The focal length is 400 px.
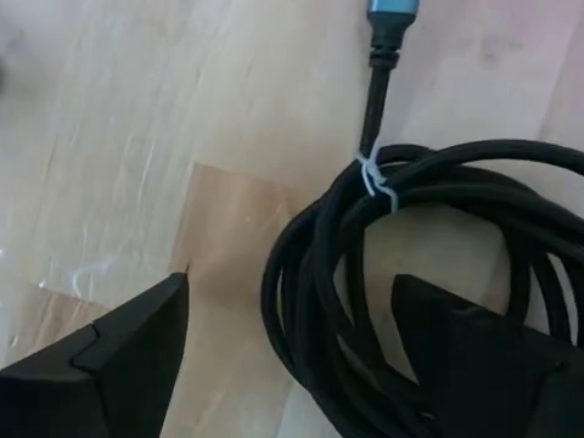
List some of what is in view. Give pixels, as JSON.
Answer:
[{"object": "black coiled cable", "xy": [449, 268]}]

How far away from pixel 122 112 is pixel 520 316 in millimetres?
123

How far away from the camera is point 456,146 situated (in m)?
0.092

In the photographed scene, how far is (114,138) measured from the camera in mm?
108

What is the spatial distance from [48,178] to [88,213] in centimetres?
1.6

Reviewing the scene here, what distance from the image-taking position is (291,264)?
0.102 meters

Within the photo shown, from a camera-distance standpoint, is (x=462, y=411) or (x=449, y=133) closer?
(x=462, y=411)

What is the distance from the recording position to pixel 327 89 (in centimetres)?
10.7

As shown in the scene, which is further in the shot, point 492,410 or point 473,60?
point 473,60

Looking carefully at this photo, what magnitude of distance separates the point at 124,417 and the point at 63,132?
0.082 meters

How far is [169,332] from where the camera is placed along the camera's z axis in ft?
0.278

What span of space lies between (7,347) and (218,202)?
80 millimetres

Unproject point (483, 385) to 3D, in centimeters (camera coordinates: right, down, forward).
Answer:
(3.5, 3.0, 7.4)

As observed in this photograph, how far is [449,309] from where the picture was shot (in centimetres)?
8.5

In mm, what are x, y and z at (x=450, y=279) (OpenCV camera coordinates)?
(43, 17, 113)

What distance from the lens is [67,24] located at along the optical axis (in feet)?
0.343

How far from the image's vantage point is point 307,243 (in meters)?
0.101
